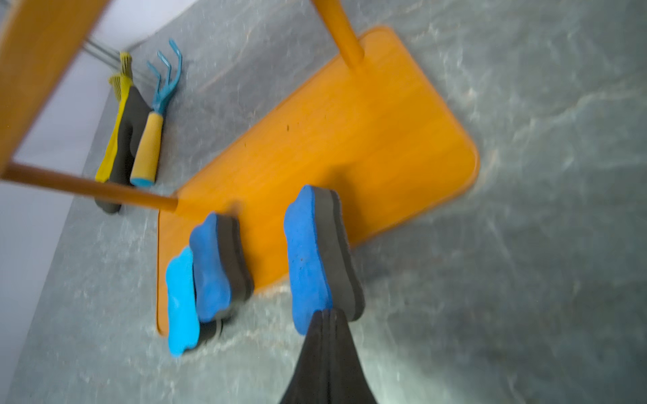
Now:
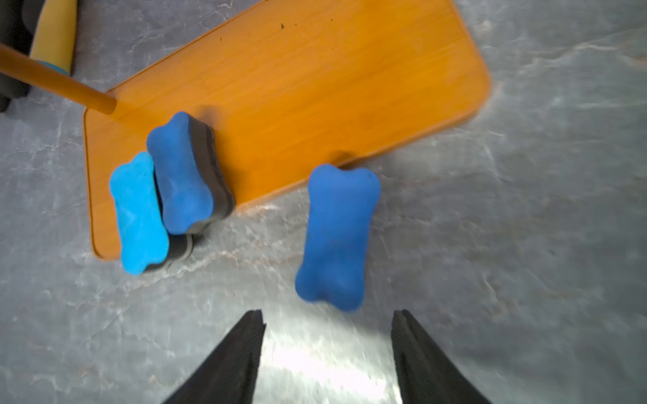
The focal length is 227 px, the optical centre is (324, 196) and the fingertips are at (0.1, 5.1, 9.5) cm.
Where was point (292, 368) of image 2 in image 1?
out of view
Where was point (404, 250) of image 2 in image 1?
[411, 343]
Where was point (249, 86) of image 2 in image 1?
[264, 181]
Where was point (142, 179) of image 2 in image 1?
[185, 271]
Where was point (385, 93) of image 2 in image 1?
[375, 176]
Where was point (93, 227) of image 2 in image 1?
[158, 305]
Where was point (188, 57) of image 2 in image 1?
[224, 162]
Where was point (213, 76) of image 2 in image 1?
[240, 174]
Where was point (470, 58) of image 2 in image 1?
[454, 132]
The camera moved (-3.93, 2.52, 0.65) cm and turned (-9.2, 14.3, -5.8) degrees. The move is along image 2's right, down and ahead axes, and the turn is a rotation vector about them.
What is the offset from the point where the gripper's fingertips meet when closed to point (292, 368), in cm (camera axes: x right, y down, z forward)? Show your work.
Match in image 1: out of view, so can't triangulate
Depth by eye ≈ 13.8 cm
Right of the camera ≈ -2.0 cm
Down from the camera ≈ 9.8 cm
Offset = (right, down, depth) - fingertips = (-2.0, 9.8, 13.8) - (0.1, 5.1, 9.5) = (-2.1, 4.7, 4.3) cm
If I closed now, would that point be between the fingertips? no
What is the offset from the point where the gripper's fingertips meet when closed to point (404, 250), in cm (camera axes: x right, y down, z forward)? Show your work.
Match in image 1: (411, 343)
Lens distortion: small
Corrected for the turn = (411, 343) rotated by (9.2, -14.3, 5.8) degrees = (335, 294)
Parallax in x = 335 - 404 = -69 px
Pixels from centre = 335 - 324 = 11 px
Depth = (focal length × move right - pixels from centre × move ahead) / parallax = (227 × (-3.93) - 11 × 0.65) / (-69) = (-892.11 - 7.15) / (-69) = -899.26 / (-69) = 13.0 cm
Right of the camera ≈ 4.6 cm
Down from the camera ≈ 2.9 cm
Offset = (right, down, depth) - fingertips = (4.6, 2.9, 13.0) - (0.1, 5.1, 9.5) = (4.5, -2.2, 3.5) cm
If I closed now, would that point be between the fingertips? no
